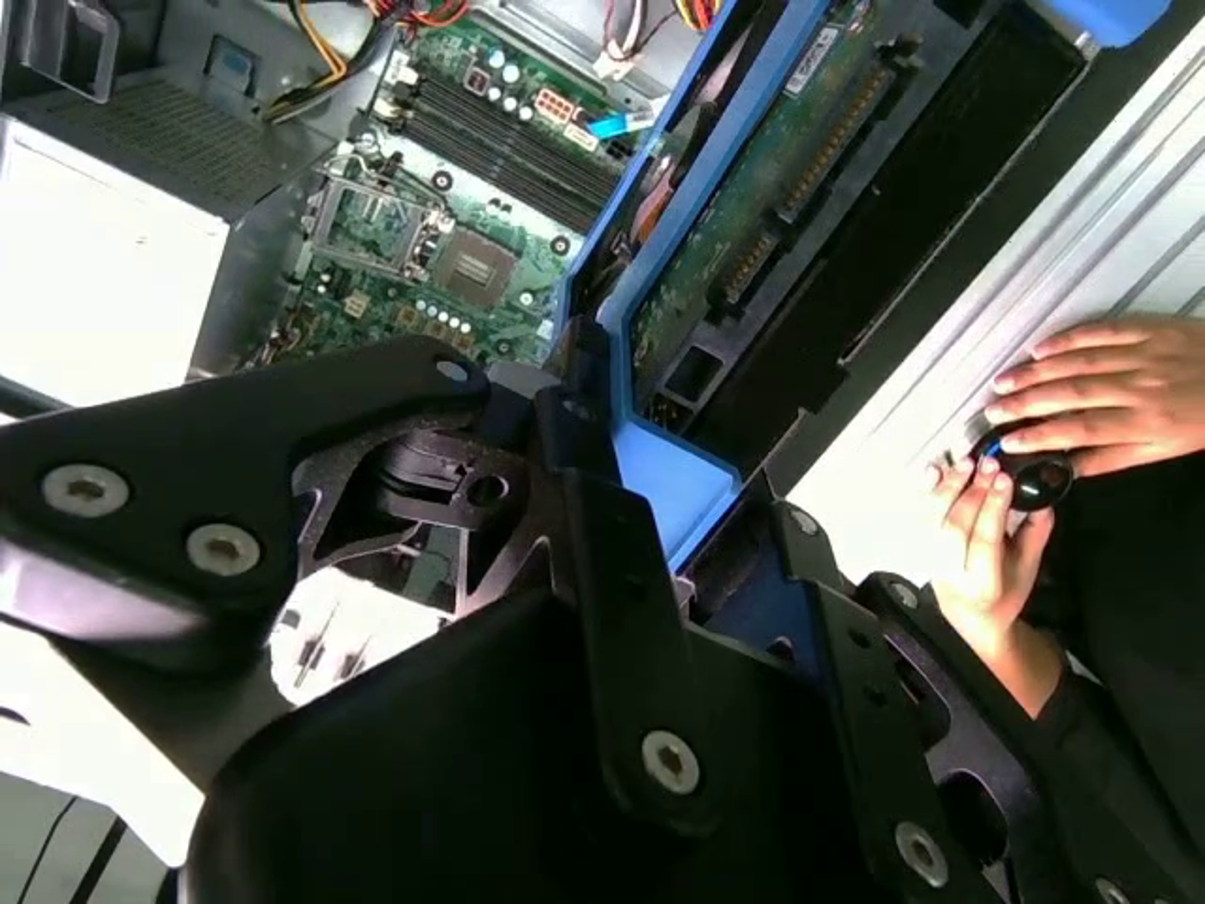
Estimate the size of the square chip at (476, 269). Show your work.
True size ≈ 4.1 cm
Opposite edges: (443, 253), (507, 285)
Size in the image = √((507 − 443)² + (285 − 253)²) = 72 px
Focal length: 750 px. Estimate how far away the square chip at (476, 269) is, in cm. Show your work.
Distance from the camera = focal length × true size / size in the image = 750 × 4.1 / 72 = 42.7 cm
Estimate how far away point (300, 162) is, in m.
0.366
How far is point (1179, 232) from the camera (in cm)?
45.1
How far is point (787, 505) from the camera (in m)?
0.133
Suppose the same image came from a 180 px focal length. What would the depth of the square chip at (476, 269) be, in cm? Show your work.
Distance from the camera = focal length × true size / size in the image = 180 × 4.1 / 72 = 10.2 cm
